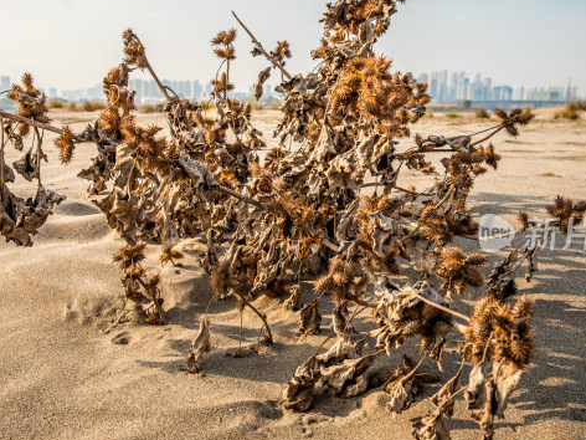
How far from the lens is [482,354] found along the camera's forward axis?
1.29 m

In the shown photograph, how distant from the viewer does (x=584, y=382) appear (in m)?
2.15

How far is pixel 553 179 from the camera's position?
588 centimetres

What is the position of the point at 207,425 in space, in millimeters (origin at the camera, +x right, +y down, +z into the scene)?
(-309, 741, 1842)

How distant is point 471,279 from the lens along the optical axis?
1.80m

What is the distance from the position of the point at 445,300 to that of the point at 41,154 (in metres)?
1.56

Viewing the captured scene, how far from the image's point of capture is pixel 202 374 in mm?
2159

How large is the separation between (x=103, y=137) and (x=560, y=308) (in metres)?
2.41

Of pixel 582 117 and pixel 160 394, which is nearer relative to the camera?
pixel 160 394

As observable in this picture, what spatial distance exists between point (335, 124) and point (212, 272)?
86cm

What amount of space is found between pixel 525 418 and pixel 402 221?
0.99m

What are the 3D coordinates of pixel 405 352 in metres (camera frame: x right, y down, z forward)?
(0.50, 0.60, 2.37)

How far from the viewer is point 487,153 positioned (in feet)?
7.92

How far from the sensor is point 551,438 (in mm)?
1828

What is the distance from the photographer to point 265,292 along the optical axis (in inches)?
110

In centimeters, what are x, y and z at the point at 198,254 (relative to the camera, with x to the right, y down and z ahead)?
(-60, 21, 321)

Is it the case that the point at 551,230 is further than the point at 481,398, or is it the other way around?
the point at 551,230

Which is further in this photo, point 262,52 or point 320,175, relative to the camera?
point 262,52

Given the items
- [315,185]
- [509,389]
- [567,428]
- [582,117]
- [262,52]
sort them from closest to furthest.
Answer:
1. [509,389]
2. [567,428]
3. [315,185]
4. [262,52]
5. [582,117]

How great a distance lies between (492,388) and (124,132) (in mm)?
1286

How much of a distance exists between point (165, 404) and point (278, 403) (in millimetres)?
433

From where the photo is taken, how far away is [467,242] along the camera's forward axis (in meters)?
3.72

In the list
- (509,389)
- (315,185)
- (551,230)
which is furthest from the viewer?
(551,230)
